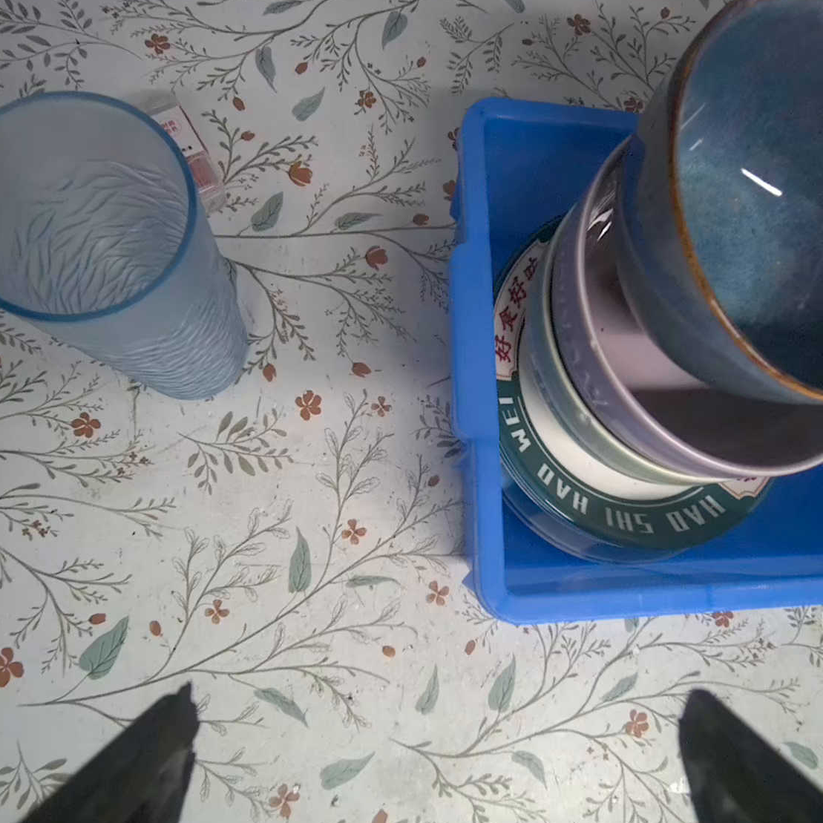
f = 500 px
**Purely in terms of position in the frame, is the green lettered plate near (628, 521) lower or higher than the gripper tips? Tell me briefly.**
In the frame, the green lettered plate near (628, 521) appears higher than the gripper tips.

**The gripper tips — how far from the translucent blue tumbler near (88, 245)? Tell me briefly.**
Estimated at 258 millimetres.

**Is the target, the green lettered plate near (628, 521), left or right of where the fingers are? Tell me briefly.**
That's right.

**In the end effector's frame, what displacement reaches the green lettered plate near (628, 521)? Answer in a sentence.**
It's 115 millimetres to the right, 81 millimetres down and 172 millimetres forward in the gripper's frame.

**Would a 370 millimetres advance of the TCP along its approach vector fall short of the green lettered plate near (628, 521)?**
no

